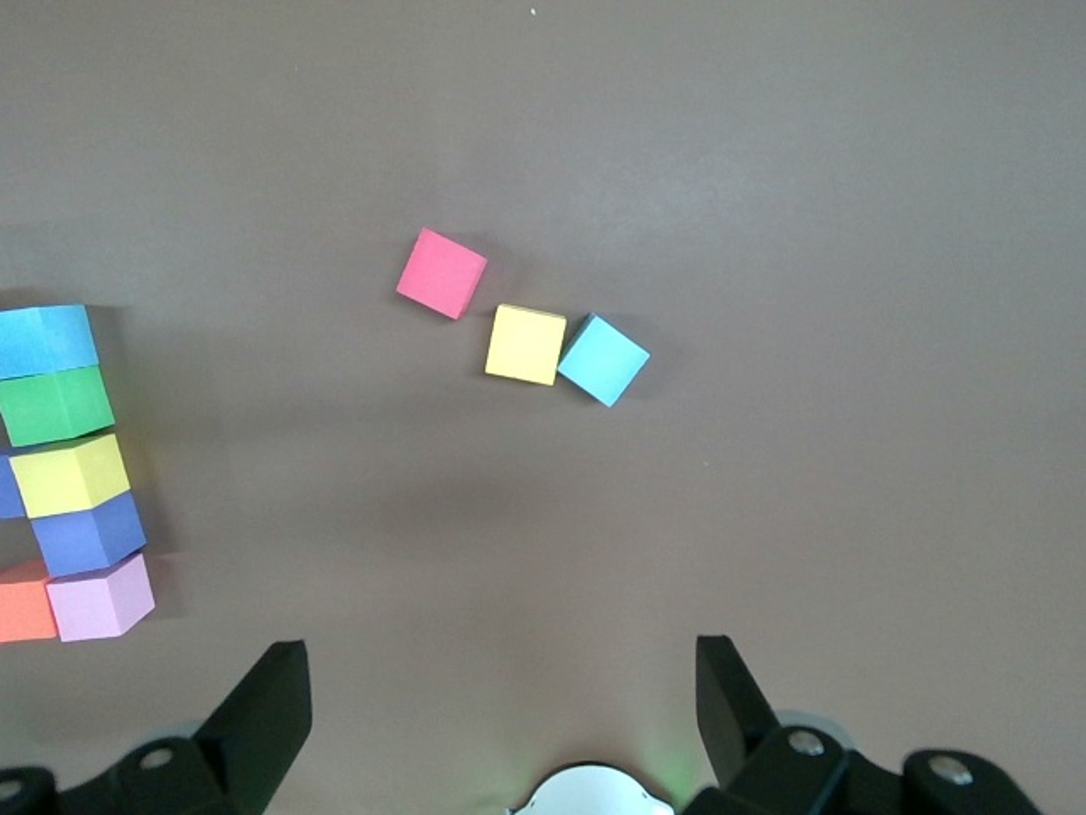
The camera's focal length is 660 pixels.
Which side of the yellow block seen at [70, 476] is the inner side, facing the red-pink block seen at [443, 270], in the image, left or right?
right
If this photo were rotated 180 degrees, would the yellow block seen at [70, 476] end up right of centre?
yes
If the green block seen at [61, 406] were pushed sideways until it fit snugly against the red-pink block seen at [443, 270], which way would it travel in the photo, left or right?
right
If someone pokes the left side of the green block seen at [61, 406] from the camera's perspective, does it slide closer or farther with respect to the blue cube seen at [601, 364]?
closer
